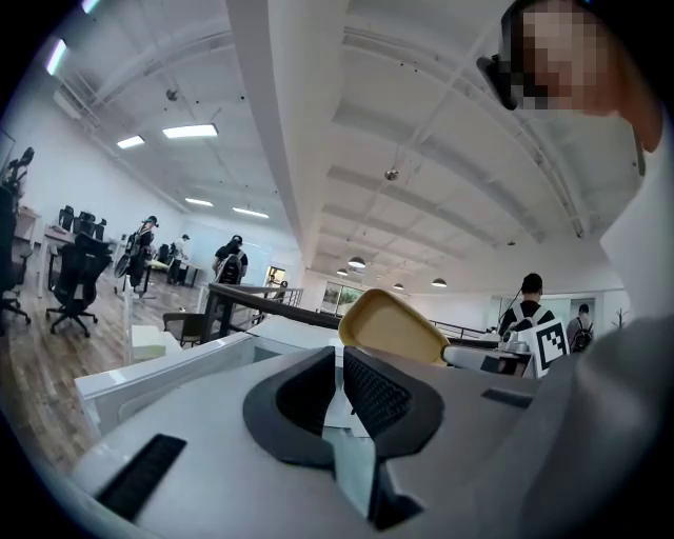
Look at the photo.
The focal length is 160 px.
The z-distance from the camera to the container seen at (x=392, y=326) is 24.2 cm.
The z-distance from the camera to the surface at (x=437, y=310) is 572.2 cm.
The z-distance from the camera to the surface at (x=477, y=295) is 457.7 cm.
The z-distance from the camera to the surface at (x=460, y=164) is 203.6 cm.
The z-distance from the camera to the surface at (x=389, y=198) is 368.1 cm.
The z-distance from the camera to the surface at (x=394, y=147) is 228.0 cm.
